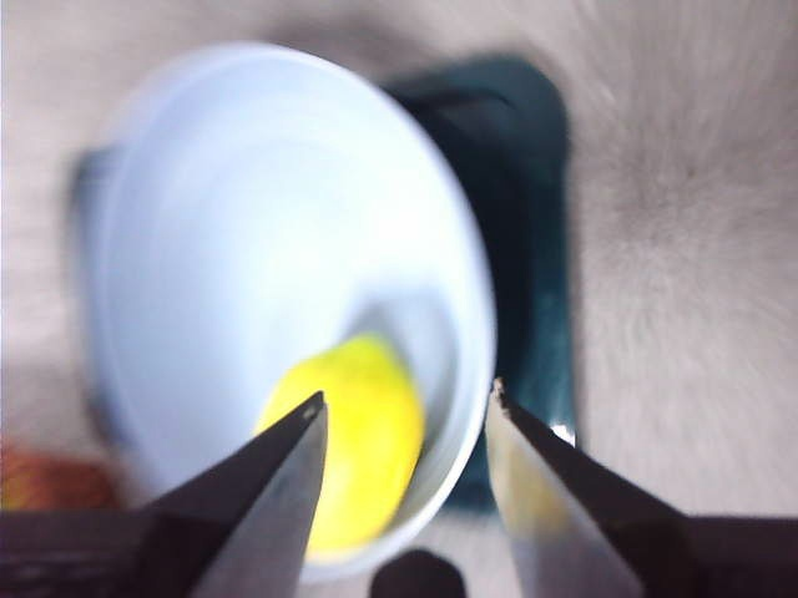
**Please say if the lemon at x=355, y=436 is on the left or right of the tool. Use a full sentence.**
Horizontally, the lemon at x=355, y=436 is offset from the gripper to the left.

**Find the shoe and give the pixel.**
I don't see the shoe anywhere in the frame.

